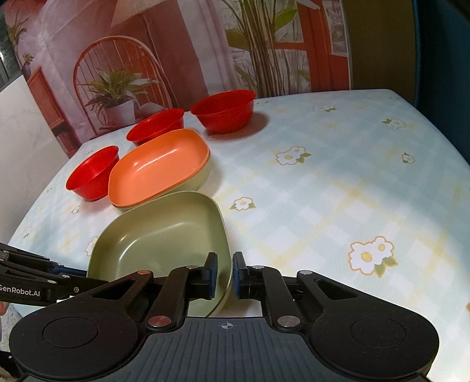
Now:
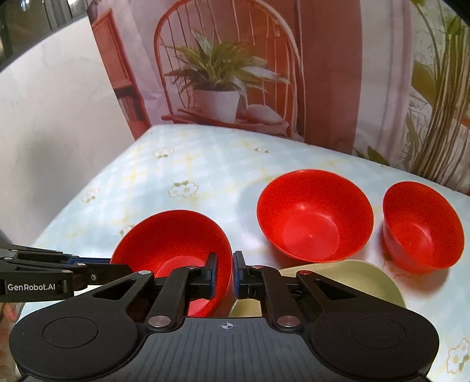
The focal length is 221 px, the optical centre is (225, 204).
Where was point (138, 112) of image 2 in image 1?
[73, 142]
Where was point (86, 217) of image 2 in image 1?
[48, 197]
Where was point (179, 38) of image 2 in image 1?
[89, 76]
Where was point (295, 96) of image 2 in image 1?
[165, 88]
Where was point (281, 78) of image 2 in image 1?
[153, 80]
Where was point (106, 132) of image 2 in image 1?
[52, 169]
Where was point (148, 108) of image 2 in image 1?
[79, 135]
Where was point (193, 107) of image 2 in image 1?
[108, 123]
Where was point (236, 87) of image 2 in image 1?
[129, 97]
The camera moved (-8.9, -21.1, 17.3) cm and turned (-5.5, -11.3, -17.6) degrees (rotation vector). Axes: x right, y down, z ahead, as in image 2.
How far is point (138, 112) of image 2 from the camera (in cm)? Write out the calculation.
In image 1: (73, 142)
Lens distortion: too large to triangulate
Depth by eye: about 73.4 cm
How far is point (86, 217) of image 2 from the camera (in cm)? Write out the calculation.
In image 1: (48, 197)
Lens distortion: too large to triangulate
Depth by eye: about 33.6 cm
